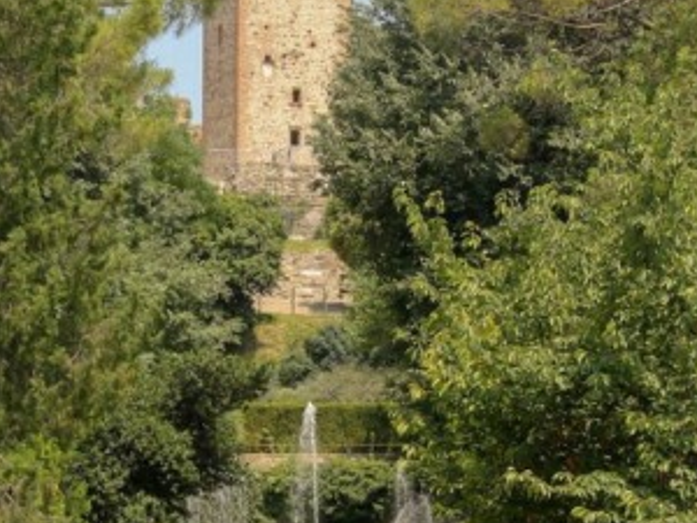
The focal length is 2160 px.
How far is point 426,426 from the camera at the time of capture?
16.6m

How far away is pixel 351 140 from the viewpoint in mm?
35815

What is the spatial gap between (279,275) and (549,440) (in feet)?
183

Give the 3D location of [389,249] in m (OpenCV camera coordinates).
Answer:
(0.68, -0.19, 36.02)

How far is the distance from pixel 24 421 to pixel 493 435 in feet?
30.8

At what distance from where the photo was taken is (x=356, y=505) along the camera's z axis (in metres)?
46.8

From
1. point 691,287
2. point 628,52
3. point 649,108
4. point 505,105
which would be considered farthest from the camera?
point 505,105

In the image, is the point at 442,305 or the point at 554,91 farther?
the point at 554,91

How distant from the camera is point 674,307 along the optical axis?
39.4ft

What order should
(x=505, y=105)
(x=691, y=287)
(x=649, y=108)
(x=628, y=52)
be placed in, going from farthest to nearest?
(x=505, y=105), (x=628, y=52), (x=649, y=108), (x=691, y=287)

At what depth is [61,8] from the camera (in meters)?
21.6

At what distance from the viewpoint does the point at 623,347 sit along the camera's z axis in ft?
39.5

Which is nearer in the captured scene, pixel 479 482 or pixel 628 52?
pixel 479 482

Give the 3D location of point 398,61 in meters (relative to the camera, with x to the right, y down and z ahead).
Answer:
(0.82, -3.29, 35.59)

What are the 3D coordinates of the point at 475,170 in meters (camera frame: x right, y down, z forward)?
(1.95, -1.39, 33.25)

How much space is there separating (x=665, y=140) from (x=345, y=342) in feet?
176

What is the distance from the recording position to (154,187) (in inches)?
2134

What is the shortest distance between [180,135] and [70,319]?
44246 millimetres

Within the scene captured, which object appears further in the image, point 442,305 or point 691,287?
point 442,305

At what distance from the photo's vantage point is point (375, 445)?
52124mm

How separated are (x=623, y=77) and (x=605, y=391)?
573 inches

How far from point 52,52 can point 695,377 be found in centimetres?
1156

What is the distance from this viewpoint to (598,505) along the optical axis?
12.5 meters
